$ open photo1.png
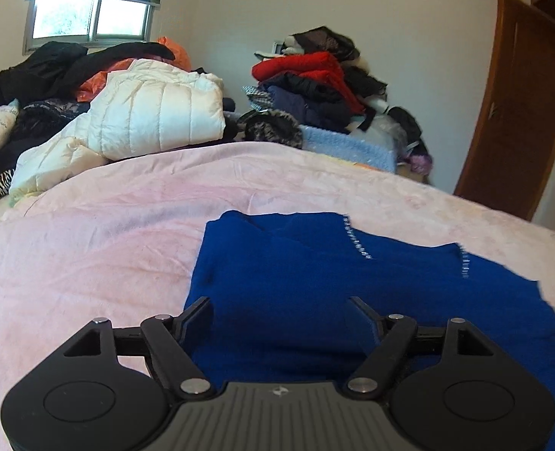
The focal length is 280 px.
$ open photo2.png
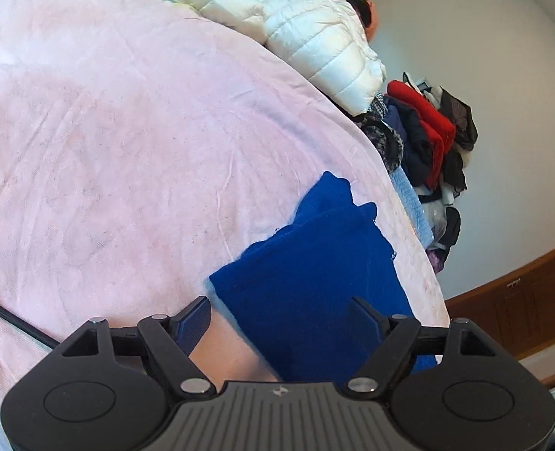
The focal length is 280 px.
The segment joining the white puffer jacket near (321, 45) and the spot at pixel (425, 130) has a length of 1.29 m.
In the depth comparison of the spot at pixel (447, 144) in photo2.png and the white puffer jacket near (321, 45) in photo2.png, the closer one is the white puffer jacket near (321, 45) in photo2.png.
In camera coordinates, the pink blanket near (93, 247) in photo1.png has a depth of 0.25 m.
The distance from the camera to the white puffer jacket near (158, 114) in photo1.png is 0.48 m.
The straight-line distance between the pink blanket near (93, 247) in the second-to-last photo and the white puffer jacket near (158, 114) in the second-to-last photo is 0.33 m.
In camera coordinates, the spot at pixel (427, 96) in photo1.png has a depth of 1.77 m.
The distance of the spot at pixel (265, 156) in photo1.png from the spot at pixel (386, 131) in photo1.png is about 1.39 m.
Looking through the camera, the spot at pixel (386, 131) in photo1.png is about 1.66 m away.
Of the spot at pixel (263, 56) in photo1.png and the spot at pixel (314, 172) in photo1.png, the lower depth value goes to the spot at pixel (314, 172) in photo1.png.
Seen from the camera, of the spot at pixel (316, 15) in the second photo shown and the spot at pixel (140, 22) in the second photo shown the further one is the spot at pixel (316, 15) in the second photo shown.
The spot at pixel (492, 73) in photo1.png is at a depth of 1.45 m.
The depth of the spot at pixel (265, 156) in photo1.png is 0.55 m.
